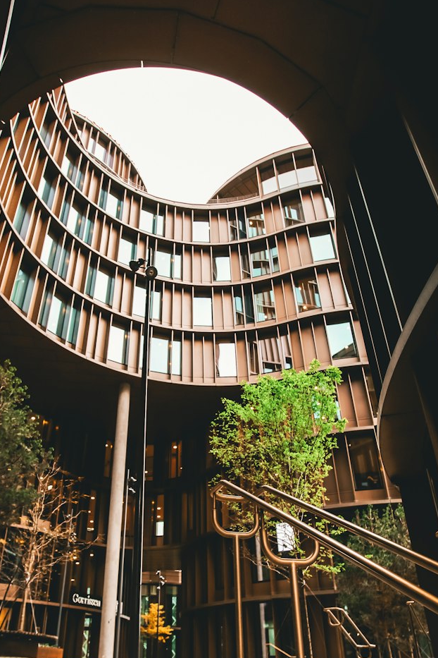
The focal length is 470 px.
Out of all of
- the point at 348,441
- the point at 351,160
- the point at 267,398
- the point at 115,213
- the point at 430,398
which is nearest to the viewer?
the point at 430,398

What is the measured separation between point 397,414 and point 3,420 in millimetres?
10306

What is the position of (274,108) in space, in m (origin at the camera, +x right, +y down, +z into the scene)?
(0.86, -3.46, 8.29)

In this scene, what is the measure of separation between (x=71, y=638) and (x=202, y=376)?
13.9 meters

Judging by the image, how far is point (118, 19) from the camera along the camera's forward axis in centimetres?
712

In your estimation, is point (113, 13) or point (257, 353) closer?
point (113, 13)

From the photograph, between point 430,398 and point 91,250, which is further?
point 91,250

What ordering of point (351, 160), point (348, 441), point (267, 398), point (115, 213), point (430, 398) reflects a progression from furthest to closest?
point (115, 213), point (348, 441), point (267, 398), point (351, 160), point (430, 398)

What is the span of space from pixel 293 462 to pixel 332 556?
4.01m

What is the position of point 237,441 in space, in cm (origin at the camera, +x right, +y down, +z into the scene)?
(70, 439, 1757)

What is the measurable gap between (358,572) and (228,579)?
6476 millimetres

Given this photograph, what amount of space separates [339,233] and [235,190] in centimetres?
2659

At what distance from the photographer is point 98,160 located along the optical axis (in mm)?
25519

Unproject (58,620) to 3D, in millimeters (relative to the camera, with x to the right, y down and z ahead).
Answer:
(-6871, 12528, 17963)

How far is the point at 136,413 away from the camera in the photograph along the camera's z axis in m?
23.3

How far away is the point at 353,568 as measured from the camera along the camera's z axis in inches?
661

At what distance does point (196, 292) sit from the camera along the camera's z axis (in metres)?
27.3

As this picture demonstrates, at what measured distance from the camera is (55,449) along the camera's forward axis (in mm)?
22665

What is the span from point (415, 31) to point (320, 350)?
18782mm

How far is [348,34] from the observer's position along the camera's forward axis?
6.78m

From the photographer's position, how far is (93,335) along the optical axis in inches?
836

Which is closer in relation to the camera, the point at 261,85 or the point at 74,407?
the point at 261,85

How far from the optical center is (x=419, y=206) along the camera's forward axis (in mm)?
6313
